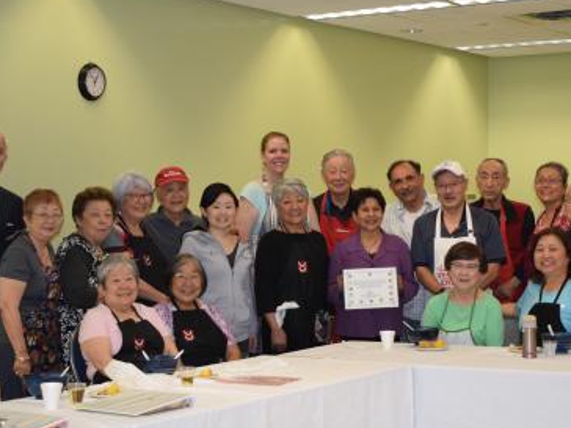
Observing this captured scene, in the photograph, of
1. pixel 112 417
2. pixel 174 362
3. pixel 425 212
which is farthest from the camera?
pixel 425 212

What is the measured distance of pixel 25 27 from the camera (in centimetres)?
731

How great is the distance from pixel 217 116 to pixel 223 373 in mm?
4594

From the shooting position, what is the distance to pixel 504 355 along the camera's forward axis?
4893mm

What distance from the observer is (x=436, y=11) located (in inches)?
364

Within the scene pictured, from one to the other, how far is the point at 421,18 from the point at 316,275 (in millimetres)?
4314

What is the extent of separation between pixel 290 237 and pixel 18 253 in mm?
1291

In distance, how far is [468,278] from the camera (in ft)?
17.1

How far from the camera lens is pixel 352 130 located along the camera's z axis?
10.4m

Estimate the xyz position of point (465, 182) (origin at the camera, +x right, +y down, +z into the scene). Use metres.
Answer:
(0.90, -0.16, 5.94)

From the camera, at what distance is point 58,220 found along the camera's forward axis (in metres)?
5.51

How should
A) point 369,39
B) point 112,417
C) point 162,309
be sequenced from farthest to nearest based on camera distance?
point 369,39
point 162,309
point 112,417

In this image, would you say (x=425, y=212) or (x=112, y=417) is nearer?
(x=112, y=417)

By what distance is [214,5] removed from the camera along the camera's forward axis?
8.73 m

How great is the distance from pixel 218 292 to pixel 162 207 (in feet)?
2.68

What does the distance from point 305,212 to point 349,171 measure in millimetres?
509

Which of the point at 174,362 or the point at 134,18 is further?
the point at 134,18

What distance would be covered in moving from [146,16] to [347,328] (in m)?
3.33

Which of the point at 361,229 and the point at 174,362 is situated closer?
the point at 174,362

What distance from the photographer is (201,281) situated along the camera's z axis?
5204mm

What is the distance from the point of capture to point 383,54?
10779 millimetres

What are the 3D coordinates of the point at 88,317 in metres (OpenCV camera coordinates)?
(-0.77, 0.41, 4.71)

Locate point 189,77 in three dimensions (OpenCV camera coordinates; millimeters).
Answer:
(-690, -978, 8553)
